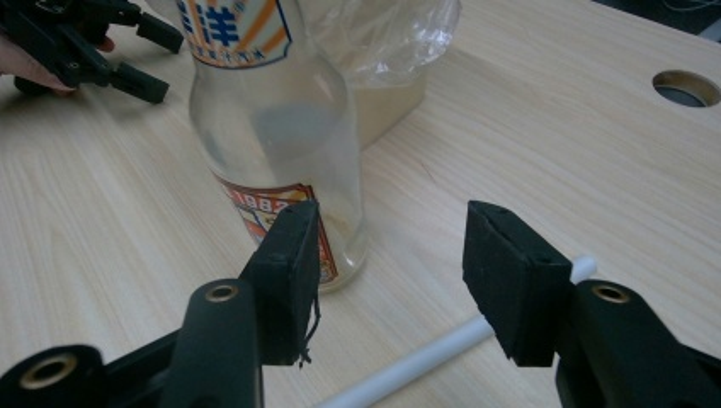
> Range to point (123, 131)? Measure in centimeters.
31.5
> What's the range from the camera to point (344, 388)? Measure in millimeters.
190
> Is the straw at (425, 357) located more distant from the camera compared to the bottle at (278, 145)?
yep
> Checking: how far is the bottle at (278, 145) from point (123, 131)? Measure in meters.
0.261
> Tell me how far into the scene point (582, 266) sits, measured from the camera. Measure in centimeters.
21.4
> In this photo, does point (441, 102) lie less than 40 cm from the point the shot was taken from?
yep
